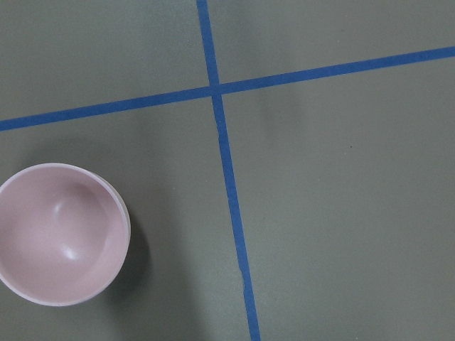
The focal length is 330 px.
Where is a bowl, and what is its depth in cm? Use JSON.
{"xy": [60, 234], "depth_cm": 32.3}
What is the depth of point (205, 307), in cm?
33.9
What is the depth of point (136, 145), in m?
0.330
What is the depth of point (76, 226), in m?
0.326
